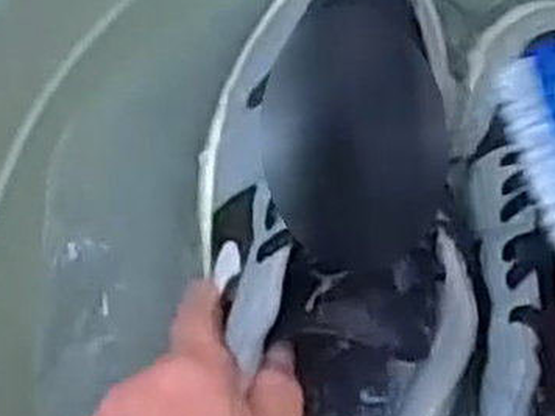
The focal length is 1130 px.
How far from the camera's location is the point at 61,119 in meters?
0.505

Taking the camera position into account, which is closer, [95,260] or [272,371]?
[272,371]

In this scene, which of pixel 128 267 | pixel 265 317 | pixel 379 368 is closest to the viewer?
pixel 265 317

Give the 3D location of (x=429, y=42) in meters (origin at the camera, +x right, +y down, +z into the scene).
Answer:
(0.066, -0.072, 0.494)

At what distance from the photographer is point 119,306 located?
1.640ft

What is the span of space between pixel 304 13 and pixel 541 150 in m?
0.153

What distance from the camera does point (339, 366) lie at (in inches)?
18.13

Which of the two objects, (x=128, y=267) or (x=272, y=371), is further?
(x=128, y=267)

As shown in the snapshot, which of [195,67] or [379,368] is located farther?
[195,67]

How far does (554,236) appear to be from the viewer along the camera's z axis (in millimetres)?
376

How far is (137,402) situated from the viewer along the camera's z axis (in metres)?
0.381

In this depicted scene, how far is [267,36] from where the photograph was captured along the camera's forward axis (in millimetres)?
497

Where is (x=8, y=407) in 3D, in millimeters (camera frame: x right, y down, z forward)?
(-108, 80, 462)

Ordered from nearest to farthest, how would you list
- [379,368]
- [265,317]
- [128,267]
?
[265,317] → [379,368] → [128,267]

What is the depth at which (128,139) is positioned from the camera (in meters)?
0.515

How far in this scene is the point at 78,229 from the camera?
0.504 meters

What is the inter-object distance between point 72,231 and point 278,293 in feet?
0.438

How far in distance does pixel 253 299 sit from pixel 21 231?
12.6 centimetres

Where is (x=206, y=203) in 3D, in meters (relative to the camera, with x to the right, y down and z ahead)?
(-0.030, -0.002, 0.492)

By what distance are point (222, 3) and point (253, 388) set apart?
196 mm

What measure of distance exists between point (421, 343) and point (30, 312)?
16.9 centimetres

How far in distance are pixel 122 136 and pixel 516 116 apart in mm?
201

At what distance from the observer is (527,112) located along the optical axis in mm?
379
